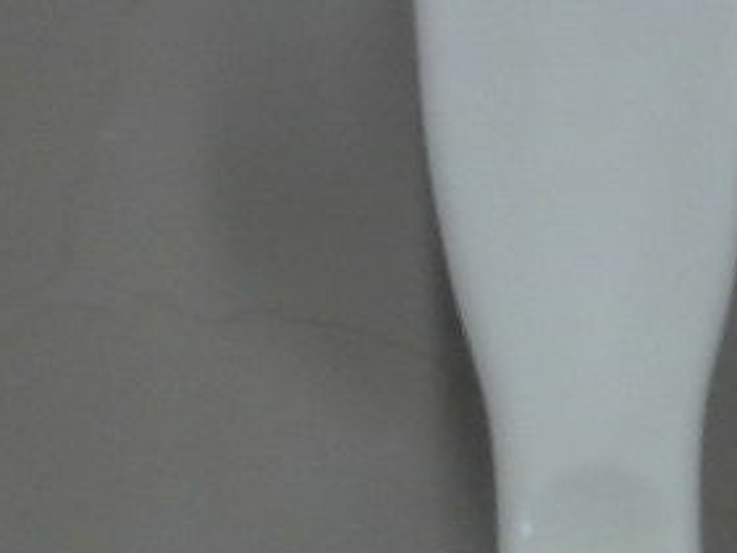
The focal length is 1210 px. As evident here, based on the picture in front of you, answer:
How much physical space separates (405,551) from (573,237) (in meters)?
0.126

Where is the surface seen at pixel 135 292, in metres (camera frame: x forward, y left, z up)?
(0.245, 0.046, -0.003)

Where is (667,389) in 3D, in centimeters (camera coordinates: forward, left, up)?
(13.3, -3.3, -1.3)

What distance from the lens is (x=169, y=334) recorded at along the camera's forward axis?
0.804 feet

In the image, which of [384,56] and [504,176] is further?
[384,56]

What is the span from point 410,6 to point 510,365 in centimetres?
10.9

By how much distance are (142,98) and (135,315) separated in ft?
0.140

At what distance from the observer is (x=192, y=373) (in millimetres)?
245

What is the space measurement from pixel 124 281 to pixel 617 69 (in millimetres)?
137

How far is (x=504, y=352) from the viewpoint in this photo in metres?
0.134

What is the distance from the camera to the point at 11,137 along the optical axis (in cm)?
24.4

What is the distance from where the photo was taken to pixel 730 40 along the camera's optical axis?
0.448ft

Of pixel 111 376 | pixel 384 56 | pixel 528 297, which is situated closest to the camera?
pixel 528 297

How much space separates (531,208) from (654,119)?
1.7cm

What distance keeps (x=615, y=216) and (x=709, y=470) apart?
11.1 cm

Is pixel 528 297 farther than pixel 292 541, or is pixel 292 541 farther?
pixel 292 541

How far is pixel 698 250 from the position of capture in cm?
13.4

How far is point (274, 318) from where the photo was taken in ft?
0.788

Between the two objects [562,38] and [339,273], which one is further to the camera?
[339,273]

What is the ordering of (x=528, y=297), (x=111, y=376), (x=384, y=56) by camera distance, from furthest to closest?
(x=111, y=376) → (x=384, y=56) → (x=528, y=297)

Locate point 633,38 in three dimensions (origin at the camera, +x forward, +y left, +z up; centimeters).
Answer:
(13.4, -3.0, 2.7)

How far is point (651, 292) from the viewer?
13.3 cm

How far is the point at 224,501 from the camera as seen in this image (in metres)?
0.249
